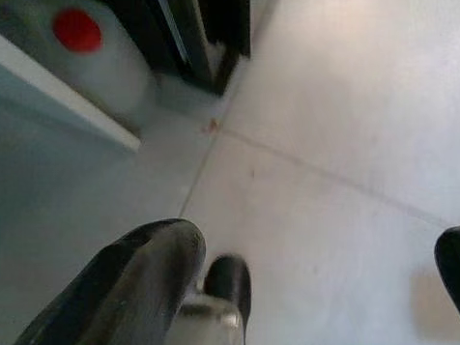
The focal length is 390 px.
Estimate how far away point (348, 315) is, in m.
0.643
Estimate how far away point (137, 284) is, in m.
0.068
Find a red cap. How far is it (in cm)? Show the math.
Location: (82, 42)
Endpoints: (64, 45), (92, 17)
Size in the image = sqrt((92 - 64)^2 + (45 - 17)^2) = 40 px
Real size: about 4.2 cm
Depth = focal length * real size / size in the image = 390 * 4.2 / 40 = 41.0 cm
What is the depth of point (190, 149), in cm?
63.2
